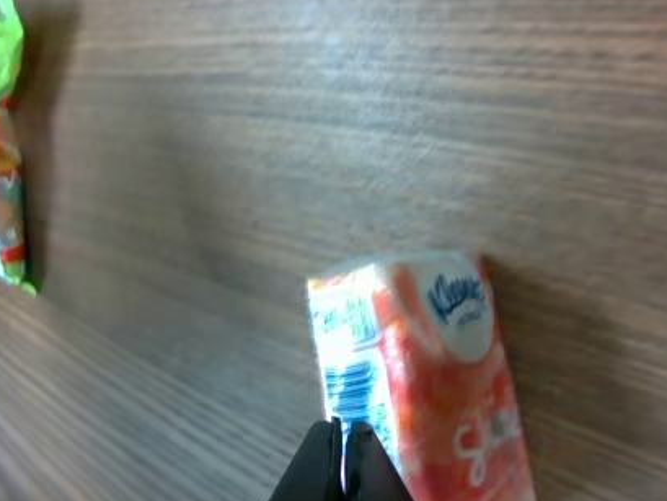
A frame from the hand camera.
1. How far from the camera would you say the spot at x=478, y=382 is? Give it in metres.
0.115 m
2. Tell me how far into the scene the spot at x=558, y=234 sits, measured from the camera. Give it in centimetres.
13.2 cm
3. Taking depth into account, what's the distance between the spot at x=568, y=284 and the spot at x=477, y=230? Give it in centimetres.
2.7 cm
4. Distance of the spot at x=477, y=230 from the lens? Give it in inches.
5.7 in
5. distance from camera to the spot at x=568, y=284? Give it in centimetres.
13.2 cm
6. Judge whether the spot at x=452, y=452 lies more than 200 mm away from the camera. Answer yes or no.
no
